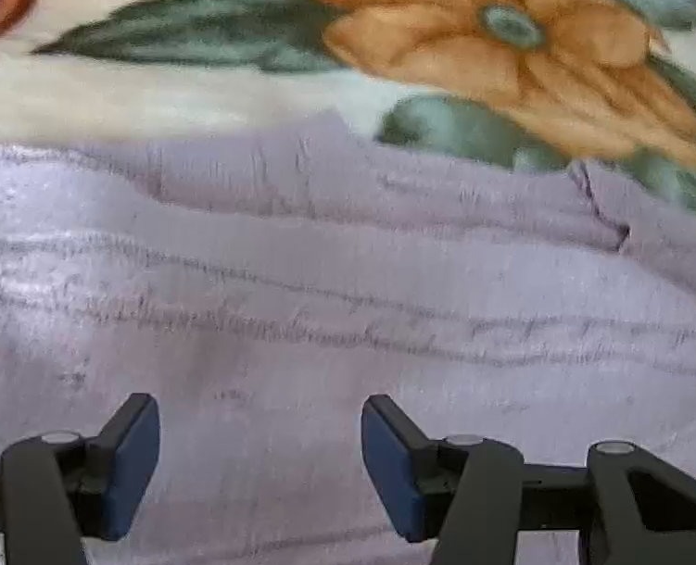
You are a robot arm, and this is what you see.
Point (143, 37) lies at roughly 0.406 m from the camera.
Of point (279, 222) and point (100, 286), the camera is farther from point (279, 222).
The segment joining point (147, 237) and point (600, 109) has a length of 0.464 m.
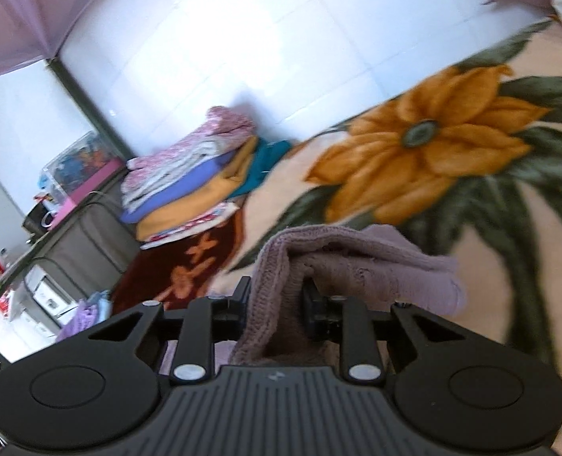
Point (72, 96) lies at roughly 0.880 m from the camera.
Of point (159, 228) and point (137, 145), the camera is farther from point (137, 145).
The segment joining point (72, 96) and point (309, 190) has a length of 1.027 m.
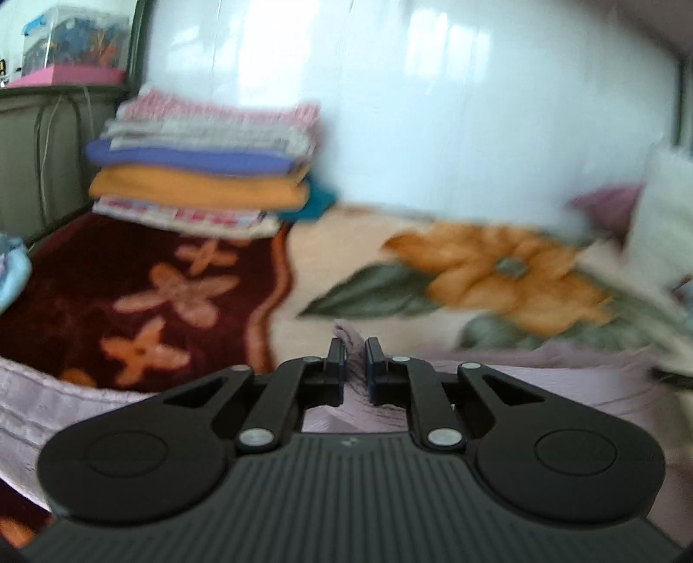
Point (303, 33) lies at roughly 0.637 m from the camera.
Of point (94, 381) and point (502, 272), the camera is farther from point (502, 272).
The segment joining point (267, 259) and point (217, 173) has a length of 0.192 m.
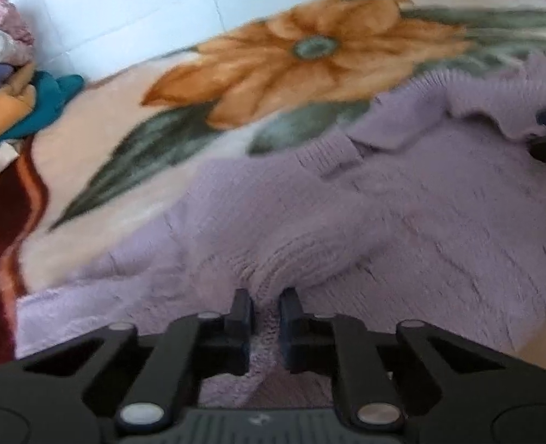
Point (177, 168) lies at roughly 0.372 m from the camera.
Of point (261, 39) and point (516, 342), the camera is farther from point (261, 39).
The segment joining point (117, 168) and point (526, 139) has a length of 0.404 m.
